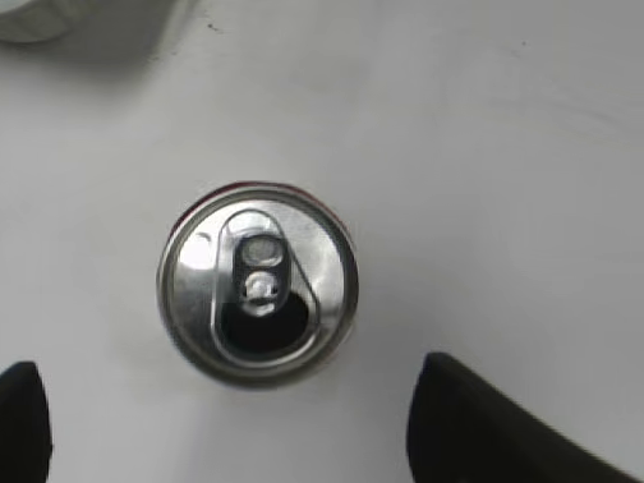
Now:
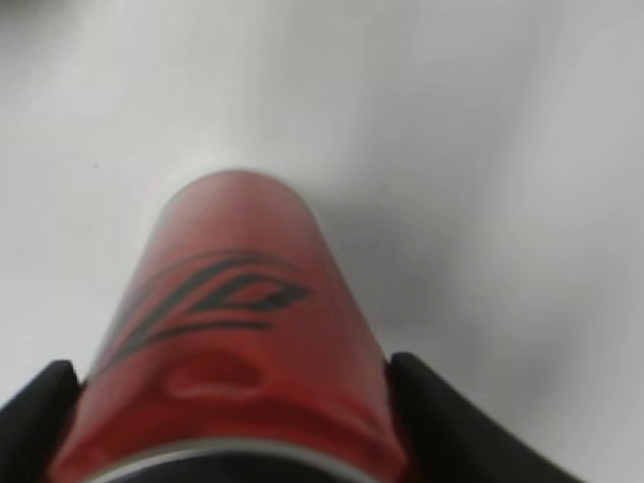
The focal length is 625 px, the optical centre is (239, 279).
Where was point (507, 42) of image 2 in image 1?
[409, 122]
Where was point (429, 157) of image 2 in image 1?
[360, 192]
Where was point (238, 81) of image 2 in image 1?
[237, 131]
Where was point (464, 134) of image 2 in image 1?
[383, 178]
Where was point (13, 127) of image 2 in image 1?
[85, 149]
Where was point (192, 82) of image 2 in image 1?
[207, 129]
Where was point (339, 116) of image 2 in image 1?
[301, 160]
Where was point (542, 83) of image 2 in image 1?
[431, 149]
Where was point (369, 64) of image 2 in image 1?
[322, 128]
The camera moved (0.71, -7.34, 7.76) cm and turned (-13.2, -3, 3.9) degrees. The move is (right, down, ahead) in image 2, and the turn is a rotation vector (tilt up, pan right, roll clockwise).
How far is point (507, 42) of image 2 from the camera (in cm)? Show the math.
In image 1: (409, 122)
Lens distortion: small
Corrected for the turn = (409, 122) rotated by (13.2, 3, -3.9) degrees = (445, -62)
Disparity in y = -62 - 42 = -104 px
Pixels from centre = -62 - 279 = -341 px
Depth = (focal length * move down - pixels from centre * move ahead) / disparity = (625 * (-7.34) - (-341) * 7.76) / (-104) = (-4587.5 - (-2646.16)) / (-104) = -1941.34 / (-104) = 18.7 cm
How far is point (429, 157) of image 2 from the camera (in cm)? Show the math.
In image 1: (360, 192)
Lens distortion: small
Corrected for the turn = (360, 192) rotated by (13.2, 3, -3.9) degrees = (391, 25)
Disparity in y = 25 - 157 = -132 px
Pixels from centre = 25 - 279 = -254 px
Depth = (focal length * move down - pixels from centre * move ahead) / disparity = (625 * (-7.34) - (-254) * 7.76) / (-132) = (-4587.5 - (-1971.04)) / (-132) = -2616.46 / (-132) = 19.8 cm
